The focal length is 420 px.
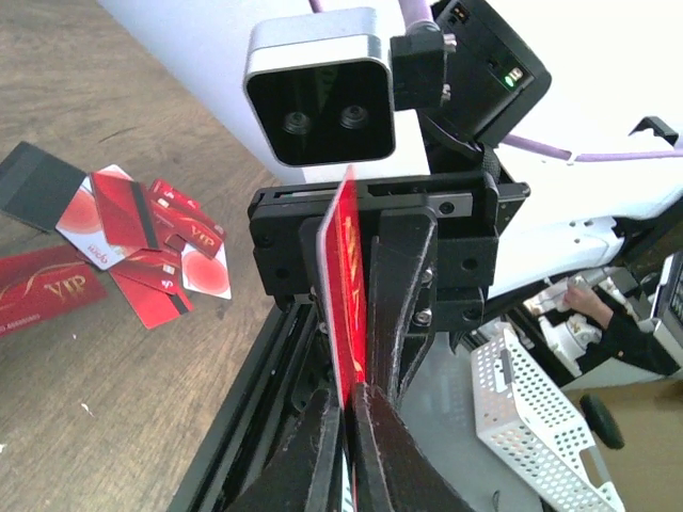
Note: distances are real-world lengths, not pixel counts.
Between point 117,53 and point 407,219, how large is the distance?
57.2cm

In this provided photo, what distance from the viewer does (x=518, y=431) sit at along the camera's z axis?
60.5cm

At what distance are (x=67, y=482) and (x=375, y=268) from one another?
242 millimetres

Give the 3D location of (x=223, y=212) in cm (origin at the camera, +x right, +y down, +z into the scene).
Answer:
(-14.9, -5.7, 51.1)

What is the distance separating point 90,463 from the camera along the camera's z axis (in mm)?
258

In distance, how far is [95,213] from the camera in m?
0.37

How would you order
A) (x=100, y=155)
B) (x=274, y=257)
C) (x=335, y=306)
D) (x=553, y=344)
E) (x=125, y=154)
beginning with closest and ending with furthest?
1. (x=335, y=306)
2. (x=274, y=257)
3. (x=100, y=155)
4. (x=125, y=154)
5. (x=553, y=344)

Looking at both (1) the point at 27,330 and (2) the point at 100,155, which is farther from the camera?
(2) the point at 100,155

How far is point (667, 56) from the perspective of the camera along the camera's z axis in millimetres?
566

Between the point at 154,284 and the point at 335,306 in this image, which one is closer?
the point at 335,306

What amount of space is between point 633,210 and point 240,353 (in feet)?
1.21

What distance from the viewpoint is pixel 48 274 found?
1.009 ft

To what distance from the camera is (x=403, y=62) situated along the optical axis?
117 millimetres

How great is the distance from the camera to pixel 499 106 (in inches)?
8.18

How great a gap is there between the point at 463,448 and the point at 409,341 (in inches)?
20.20

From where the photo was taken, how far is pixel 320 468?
6.1cm

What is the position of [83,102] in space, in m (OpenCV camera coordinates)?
(-0.281, -0.168, 0.443)
